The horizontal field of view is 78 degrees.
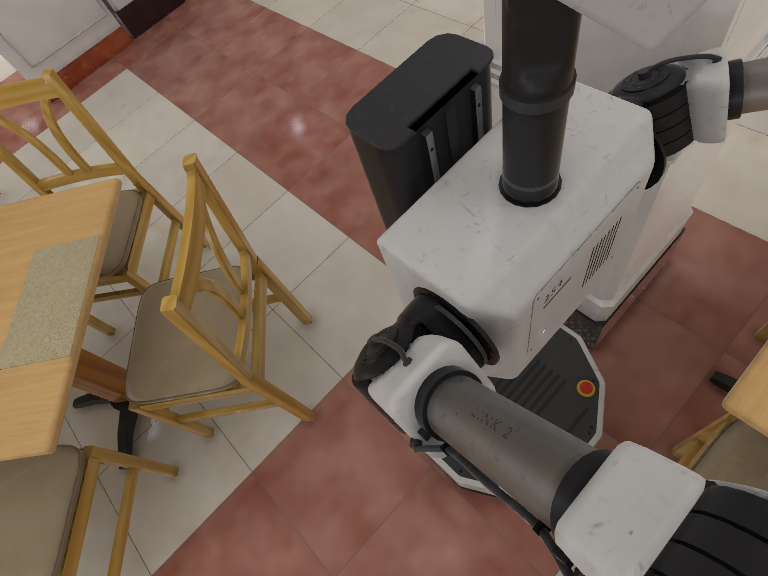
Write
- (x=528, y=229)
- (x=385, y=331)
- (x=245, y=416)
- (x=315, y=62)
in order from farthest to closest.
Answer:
(x=315, y=62), (x=245, y=416), (x=385, y=331), (x=528, y=229)

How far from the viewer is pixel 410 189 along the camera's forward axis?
0.598 m

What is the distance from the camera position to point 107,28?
314.7cm

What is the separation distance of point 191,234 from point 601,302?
43.63 inches

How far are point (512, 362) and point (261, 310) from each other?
1.023 meters

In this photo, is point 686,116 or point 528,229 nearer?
point 528,229

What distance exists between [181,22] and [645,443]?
365.7 cm

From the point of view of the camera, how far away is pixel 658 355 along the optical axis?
155.9 centimetres

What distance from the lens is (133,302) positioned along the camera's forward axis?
2.173 metres

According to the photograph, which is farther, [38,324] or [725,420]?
[38,324]

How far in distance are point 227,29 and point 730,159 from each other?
2.920 metres

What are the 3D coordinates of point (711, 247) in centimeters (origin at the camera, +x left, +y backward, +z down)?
(-116.3, -169.1, -14.4)

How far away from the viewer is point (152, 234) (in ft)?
7.723

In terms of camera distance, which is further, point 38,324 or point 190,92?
point 190,92

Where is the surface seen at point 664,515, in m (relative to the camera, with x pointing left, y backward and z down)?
(-0.140, -0.238, 0.114)

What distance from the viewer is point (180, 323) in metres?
0.981

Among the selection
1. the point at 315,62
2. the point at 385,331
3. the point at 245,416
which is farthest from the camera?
the point at 315,62

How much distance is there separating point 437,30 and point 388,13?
0.374 metres

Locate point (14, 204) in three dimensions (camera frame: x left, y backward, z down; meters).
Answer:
(1.145, -1.476, -0.259)

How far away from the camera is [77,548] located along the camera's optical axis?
128.5 cm

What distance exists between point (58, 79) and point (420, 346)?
1.643 meters

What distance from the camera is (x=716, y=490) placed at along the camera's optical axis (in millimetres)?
234

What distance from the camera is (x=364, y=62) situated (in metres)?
2.619
